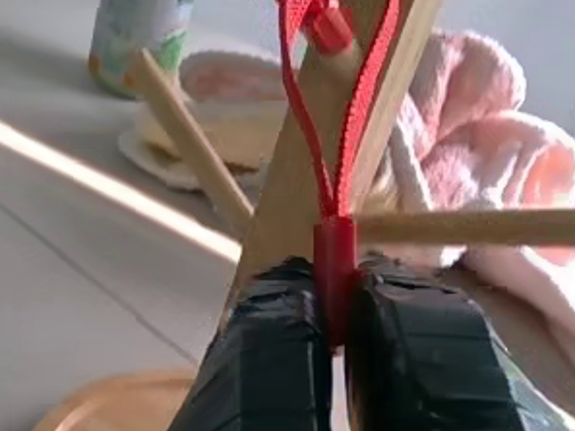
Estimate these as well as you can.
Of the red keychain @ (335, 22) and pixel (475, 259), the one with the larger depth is pixel (475, 259).
